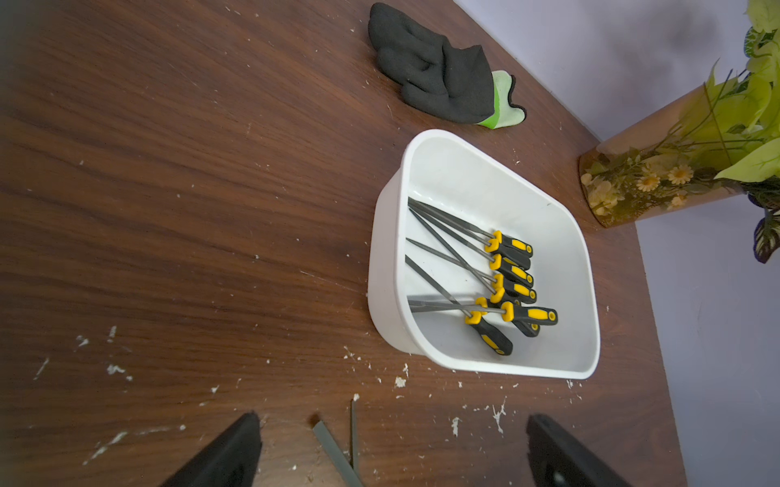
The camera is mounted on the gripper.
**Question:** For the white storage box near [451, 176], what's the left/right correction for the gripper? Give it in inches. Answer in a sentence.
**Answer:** The left/right displacement of the white storage box relative to the tool tip is 2.2 inches to the right.

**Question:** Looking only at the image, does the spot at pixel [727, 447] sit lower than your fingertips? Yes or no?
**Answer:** Yes.

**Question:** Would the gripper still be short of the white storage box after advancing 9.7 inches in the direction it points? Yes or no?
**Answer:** no

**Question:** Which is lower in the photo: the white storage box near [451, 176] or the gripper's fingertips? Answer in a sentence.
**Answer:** In the photo, the gripper's fingertips appear lower than the white storage box near [451, 176].

